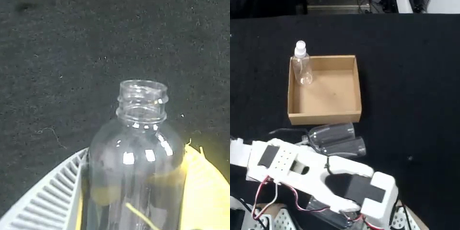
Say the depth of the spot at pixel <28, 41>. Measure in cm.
19 centimeters
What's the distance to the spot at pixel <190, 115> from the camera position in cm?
18 centimeters
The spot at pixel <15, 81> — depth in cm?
19 centimeters
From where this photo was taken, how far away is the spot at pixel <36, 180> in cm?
18 centimeters
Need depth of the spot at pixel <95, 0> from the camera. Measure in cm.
19 centimeters
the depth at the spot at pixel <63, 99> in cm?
18 centimeters
